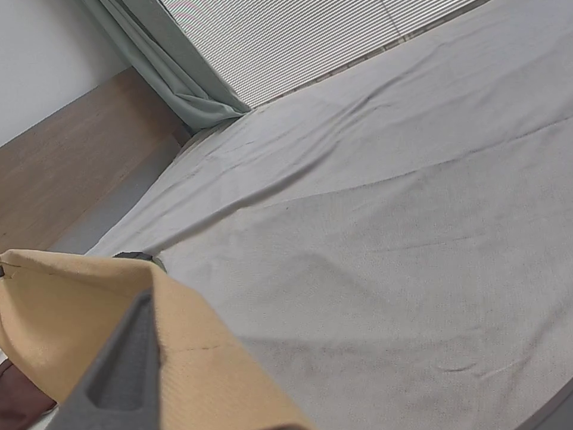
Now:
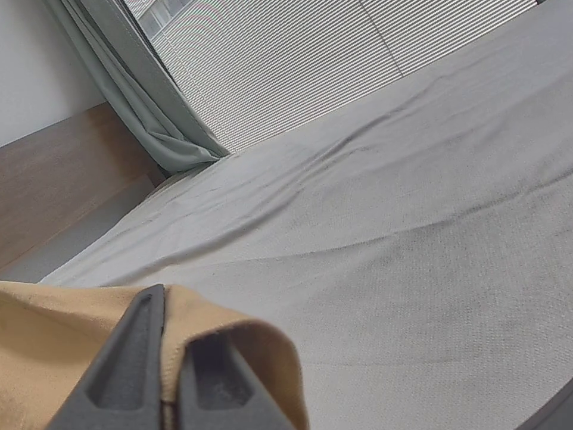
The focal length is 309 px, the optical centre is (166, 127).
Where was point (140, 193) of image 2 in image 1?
[169, 152]
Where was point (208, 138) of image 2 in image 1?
[230, 95]
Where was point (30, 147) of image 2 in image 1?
[67, 118]
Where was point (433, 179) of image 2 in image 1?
[444, 131]
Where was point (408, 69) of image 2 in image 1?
[412, 31]
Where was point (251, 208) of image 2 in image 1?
[297, 156]
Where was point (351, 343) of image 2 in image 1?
[407, 236]
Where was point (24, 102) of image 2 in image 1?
[53, 75]
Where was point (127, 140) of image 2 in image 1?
[152, 103]
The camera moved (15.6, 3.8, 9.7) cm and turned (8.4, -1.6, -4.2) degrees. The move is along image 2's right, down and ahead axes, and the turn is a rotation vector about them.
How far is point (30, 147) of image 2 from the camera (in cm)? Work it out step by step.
Match in image 1: (67, 118)
Lens distortion: too large to triangulate
Depth by eye ~ 114.9 cm
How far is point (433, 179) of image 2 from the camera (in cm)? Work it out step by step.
Match in image 1: (444, 131)
Lens distortion: too large to triangulate
Depth by eye ~ 28.6 cm
